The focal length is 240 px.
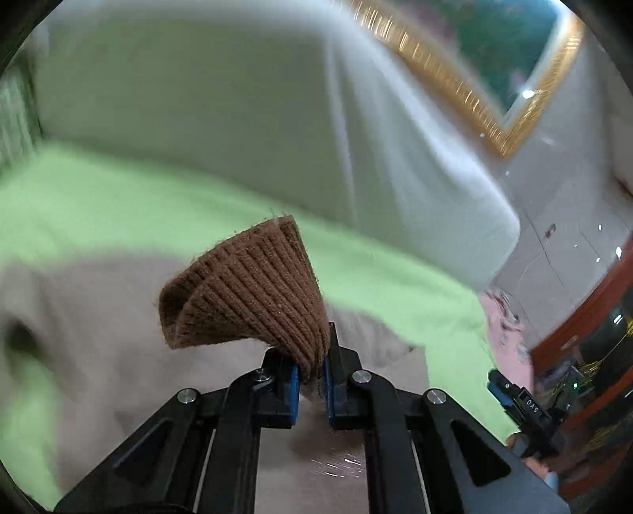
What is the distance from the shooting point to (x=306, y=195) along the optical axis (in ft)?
1.282

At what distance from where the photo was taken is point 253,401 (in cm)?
6.4

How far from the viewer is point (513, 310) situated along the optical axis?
1182 mm

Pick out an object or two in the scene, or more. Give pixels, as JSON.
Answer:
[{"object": "brown ribbed cuff", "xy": [253, 285]}]

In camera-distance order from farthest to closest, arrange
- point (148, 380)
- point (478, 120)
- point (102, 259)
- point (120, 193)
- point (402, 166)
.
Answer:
point (478, 120)
point (402, 166)
point (120, 193)
point (102, 259)
point (148, 380)

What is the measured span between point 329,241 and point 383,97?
27.4cm

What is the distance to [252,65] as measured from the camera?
0.235 m

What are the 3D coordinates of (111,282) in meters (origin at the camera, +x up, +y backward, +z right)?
(-0.023, -0.219, -0.240)

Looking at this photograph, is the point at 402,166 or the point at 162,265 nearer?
the point at 162,265

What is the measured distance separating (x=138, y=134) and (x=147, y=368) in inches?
12.91

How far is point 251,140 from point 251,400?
0.340 m

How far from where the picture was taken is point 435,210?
466mm

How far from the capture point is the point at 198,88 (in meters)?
0.241

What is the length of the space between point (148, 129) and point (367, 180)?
367 mm

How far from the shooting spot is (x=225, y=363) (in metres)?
0.245

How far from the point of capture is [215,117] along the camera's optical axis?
10.97 inches

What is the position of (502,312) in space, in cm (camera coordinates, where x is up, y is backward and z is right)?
(-27.1, -102.8, 105.0)

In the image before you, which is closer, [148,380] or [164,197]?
[148,380]
